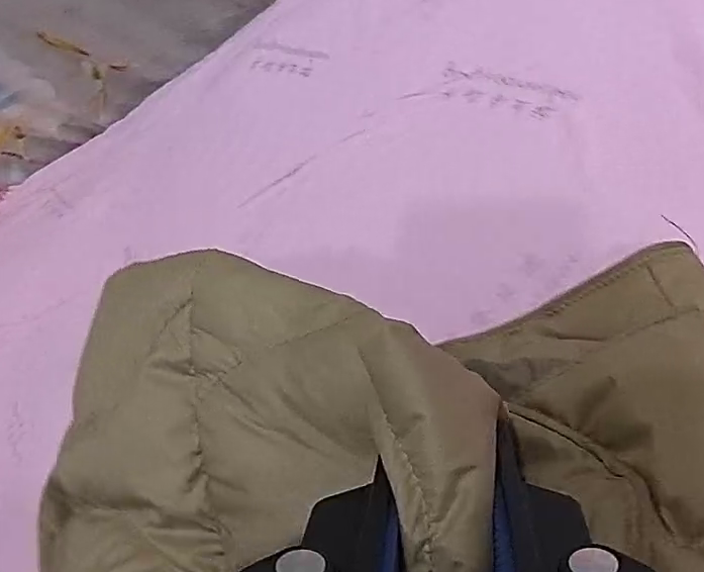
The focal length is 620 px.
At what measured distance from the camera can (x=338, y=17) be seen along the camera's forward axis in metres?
0.49

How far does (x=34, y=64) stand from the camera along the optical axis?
2.104 ft

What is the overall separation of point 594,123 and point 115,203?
49.3 cm

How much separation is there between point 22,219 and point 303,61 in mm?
448

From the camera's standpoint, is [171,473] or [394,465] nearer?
[394,465]

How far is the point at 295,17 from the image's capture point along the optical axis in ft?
1.75

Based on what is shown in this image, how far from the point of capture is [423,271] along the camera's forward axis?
323mm

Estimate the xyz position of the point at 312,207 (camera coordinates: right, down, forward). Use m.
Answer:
(-0.027, -0.052, 0.415)

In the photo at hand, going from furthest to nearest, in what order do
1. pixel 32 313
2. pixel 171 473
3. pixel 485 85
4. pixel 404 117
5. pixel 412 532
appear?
pixel 32 313, pixel 404 117, pixel 485 85, pixel 171 473, pixel 412 532

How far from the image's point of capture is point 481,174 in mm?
330

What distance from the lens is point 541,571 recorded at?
7.5 centimetres

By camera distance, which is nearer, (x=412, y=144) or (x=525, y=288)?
(x=525, y=288)

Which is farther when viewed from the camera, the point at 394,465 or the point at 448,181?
the point at 448,181

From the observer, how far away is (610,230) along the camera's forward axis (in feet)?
0.84

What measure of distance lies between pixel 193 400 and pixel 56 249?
22.82 inches

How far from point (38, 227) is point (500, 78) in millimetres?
566

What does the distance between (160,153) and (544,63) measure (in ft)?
1.34

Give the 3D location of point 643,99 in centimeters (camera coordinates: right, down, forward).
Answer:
(14.4, -9.5, 28.1)

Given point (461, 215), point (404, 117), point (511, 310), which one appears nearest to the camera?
point (511, 310)

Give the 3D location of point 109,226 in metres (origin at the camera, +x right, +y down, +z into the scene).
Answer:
(-0.250, -0.059, 0.607)

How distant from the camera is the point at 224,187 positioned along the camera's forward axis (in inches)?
19.77

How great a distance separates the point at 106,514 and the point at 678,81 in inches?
12.01

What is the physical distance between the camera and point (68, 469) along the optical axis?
0.489ft
